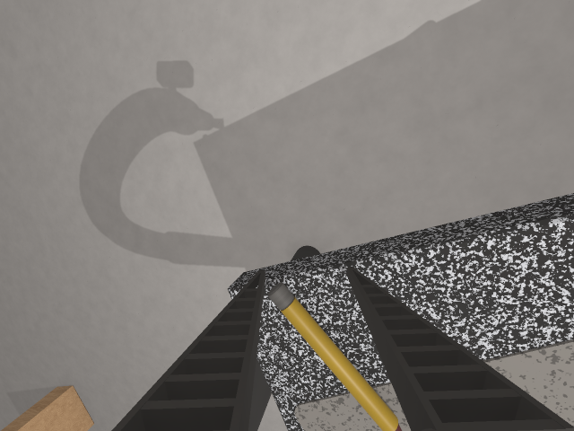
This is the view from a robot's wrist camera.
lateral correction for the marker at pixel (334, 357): right
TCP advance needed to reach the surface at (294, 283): 0.4in
